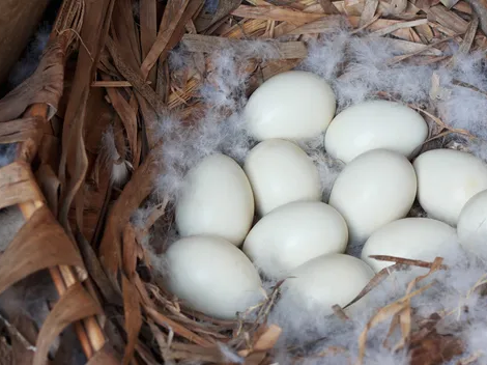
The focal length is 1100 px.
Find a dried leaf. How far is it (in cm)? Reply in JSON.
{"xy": [227, 43], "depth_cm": 75.1}
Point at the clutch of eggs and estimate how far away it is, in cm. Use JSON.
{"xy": [350, 211], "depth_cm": 68.3}
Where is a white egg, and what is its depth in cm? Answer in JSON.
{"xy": [295, 236], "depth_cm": 65.8}
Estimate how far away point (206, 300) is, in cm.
63.7
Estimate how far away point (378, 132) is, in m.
0.712
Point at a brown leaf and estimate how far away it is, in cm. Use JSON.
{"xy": [125, 213], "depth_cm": 64.3}
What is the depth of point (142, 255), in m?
0.622
